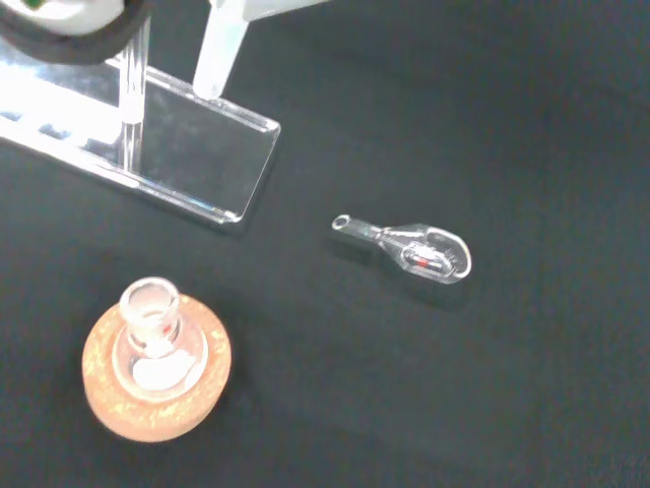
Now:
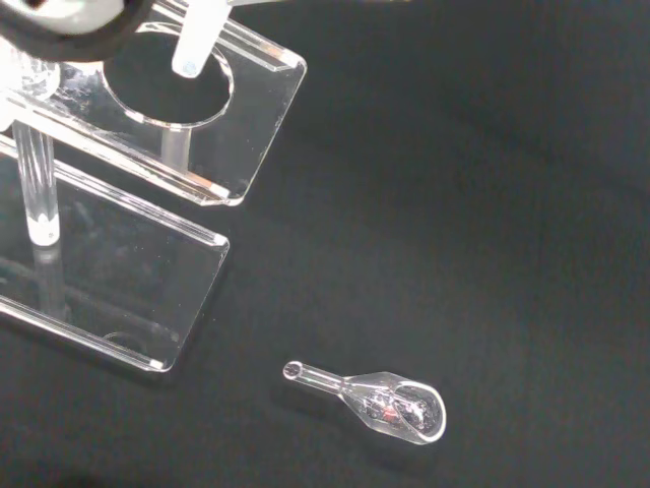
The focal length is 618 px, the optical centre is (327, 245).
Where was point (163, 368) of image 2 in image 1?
[233, 220]
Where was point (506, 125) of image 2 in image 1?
[511, 41]
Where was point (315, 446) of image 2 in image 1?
[362, 283]
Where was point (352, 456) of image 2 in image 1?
[394, 291]
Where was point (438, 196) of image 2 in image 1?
[454, 97]
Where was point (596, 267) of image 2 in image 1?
[597, 156]
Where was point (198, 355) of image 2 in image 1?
[261, 211]
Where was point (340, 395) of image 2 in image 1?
[380, 243]
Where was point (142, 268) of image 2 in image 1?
[210, 145]
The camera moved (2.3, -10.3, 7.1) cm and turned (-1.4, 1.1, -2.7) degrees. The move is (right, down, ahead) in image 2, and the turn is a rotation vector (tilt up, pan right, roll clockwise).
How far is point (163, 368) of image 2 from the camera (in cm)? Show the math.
Same point in image 1: (233, 220)
Lens distortion: small
Corrected for the turn = (233, 220) rotated by (1.4, -1.1, 2.7) degrees = (222, 200)
Disparity in y = 200 - 368 = -168 px
Pixels from centre = 200 - 245 = -45 px
Depth = (focal length · move down - pixels from centre · move ahead) / disparity = (618 · (-10.3) - (-45) · 7.1) / (-168) = (-6365.4 - (-319.5)) / (-168) = -6045.9 / (-168) = 36.0 cm
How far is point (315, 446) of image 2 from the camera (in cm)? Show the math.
Same point in image 1: (362, 283)
Lens distortion: small
Corrected for the turn = (362, 283) rotated by (1.4, -1.1, 2.7) degrees = (349, 269)
Disparity in y = 269 - 446 = -177 px
Pixels from centre = 269 - 245 = 24 px
Depth = (focal length · move down - pixels from centre · move ahead) / disparity = (618 · (-10.3) - 24 · 7.1) / (-177) = (-6365.4 - 170.4) / (-177) = -6535.8 / (-177) = 36.9 cm
